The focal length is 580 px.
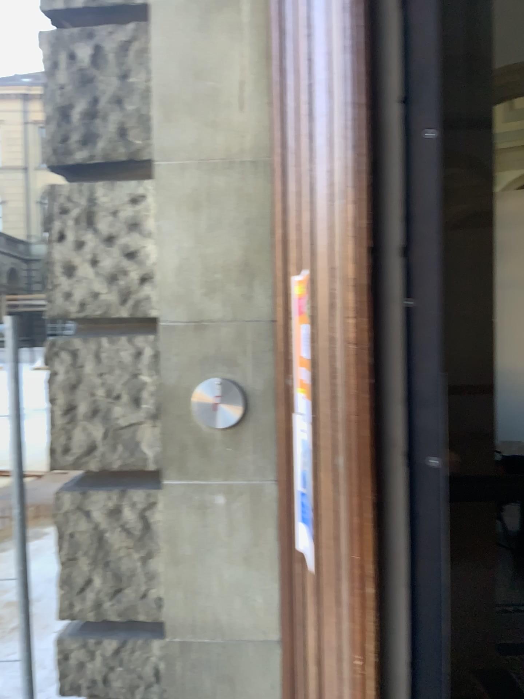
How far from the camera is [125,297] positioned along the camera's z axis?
1.93 m

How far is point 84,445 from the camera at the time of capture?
1.96m

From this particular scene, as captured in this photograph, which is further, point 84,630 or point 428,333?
point 84,630

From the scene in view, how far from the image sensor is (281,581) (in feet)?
3.82

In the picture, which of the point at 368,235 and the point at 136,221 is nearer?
the point at 368,235

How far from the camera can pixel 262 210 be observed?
6.03ft

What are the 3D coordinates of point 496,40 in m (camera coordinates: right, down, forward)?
(0.97, -1.24, 2.41)

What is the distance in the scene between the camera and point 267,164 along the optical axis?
172 centimetres

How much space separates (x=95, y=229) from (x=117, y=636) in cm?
136

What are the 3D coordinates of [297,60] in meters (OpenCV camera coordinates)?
(0.07, -0.54, 1.12)

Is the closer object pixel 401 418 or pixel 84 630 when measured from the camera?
pixel 401 418

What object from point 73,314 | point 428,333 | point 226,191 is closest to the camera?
point 428,333

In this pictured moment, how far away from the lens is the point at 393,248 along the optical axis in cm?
51

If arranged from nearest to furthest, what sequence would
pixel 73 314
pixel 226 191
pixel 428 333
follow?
pixel 428 333 → pixel 226 191 → pixel 73 314

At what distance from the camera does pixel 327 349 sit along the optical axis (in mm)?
685

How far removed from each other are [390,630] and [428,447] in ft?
0.60

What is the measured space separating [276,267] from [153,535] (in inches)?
51.4

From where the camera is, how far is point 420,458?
0.52m

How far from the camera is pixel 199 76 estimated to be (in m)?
1.83

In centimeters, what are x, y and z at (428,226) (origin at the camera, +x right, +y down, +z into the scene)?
(15, -10, 52)

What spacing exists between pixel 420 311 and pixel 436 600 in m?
0.27

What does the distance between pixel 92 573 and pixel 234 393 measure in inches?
31.1

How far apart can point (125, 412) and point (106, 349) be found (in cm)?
22
